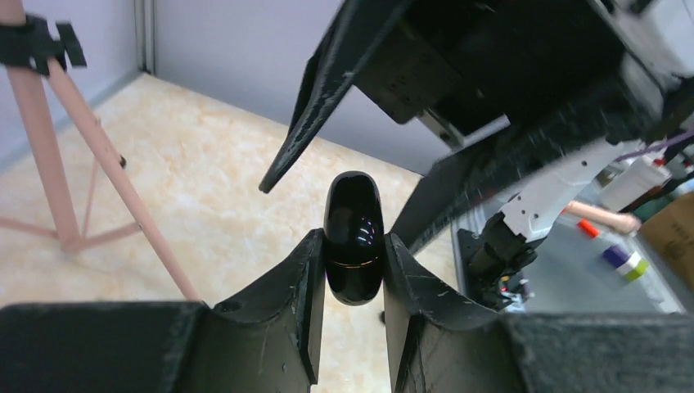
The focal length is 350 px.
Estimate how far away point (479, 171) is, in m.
0.14
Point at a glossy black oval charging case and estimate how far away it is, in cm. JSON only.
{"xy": [353, 237], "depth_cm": 12.5}
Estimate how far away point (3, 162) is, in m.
0.49
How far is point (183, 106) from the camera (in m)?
0.71
